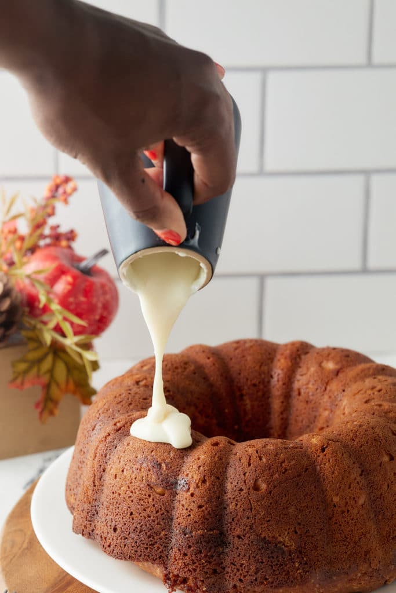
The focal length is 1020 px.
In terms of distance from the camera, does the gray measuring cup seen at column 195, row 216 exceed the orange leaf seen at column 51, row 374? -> No
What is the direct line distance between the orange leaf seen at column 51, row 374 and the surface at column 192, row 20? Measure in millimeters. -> 392 mm
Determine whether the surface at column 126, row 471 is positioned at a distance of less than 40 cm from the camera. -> No
